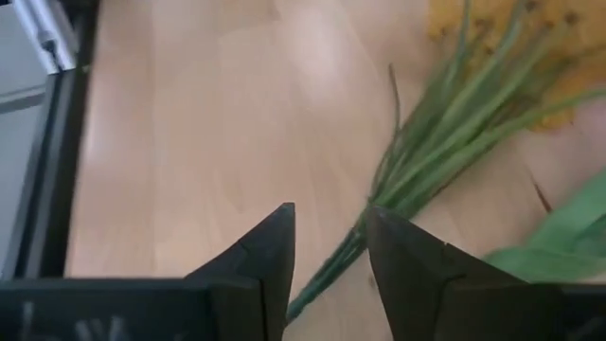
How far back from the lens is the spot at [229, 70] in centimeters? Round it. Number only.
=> 20
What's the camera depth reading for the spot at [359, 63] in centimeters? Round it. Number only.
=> 19
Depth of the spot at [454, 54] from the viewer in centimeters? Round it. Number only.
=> 18
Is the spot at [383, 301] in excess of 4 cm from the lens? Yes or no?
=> Yes.
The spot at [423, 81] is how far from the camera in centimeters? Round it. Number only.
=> 18
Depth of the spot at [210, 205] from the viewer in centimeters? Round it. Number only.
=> 16
